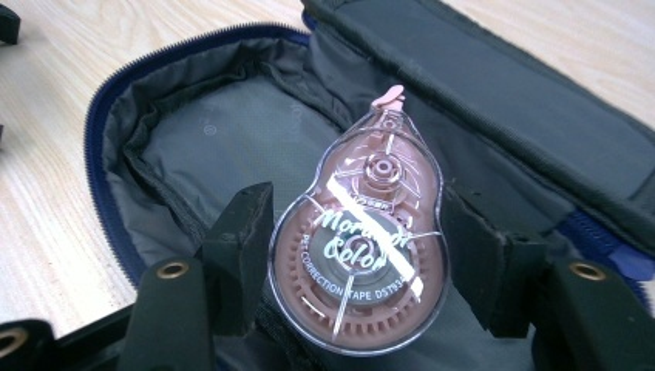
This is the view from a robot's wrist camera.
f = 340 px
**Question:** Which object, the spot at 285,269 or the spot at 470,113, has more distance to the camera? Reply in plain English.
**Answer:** The spot at 470,113, by depth.

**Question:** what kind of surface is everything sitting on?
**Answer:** a light wood-grain tabletop

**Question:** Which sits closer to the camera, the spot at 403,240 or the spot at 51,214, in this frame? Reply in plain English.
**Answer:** The spot at 403,240, it seems.

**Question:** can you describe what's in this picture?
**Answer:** a robot gripper's black fingers are around a pink, clear-cased correction tape dispenser above an open dark gray pouch with blue zipper edging.

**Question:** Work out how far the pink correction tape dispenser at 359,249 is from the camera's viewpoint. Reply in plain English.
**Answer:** Somewhere near 3.1 inches.

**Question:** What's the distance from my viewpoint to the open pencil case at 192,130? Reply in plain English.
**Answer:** That's 7.0 inches.

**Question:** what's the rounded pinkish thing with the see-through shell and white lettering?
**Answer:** it's a correction tape dispenser.

